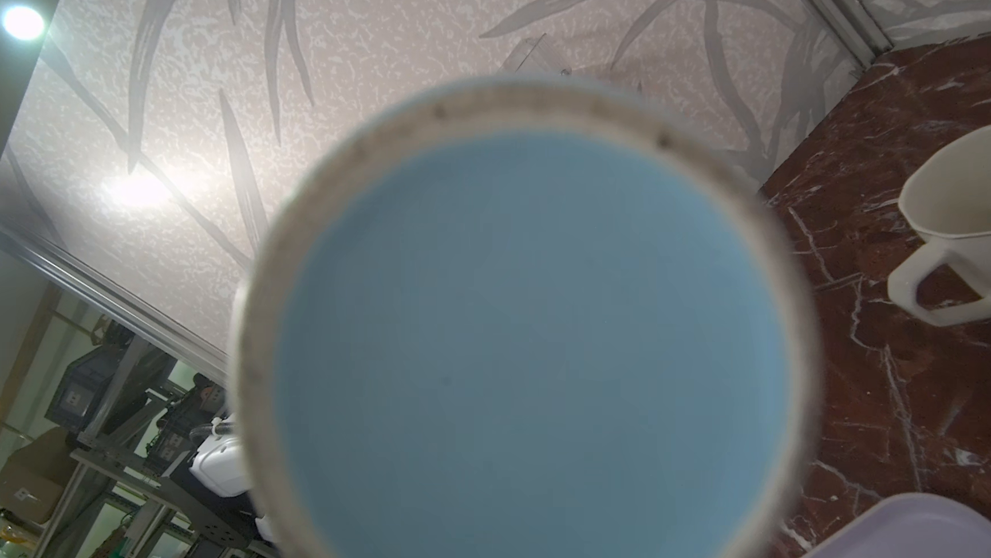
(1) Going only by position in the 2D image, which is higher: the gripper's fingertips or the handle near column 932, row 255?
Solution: the handle near column 932, row 255
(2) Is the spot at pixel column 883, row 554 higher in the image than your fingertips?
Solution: no
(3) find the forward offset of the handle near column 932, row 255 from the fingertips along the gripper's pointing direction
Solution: 148mm
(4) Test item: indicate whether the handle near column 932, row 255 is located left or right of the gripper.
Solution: right
